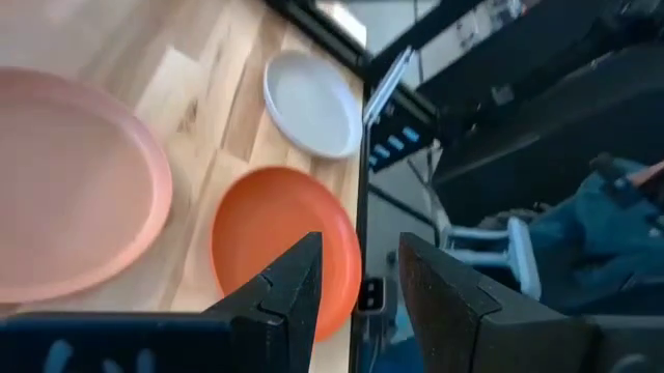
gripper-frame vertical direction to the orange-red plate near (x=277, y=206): down
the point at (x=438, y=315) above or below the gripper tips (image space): below
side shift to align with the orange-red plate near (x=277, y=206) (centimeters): left by 8.0
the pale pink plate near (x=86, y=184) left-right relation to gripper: left
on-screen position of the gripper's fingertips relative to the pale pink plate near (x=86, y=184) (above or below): below
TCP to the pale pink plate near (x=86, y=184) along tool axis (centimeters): 17.3
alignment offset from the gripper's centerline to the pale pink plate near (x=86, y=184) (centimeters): left by 22.4, then down by 3.9
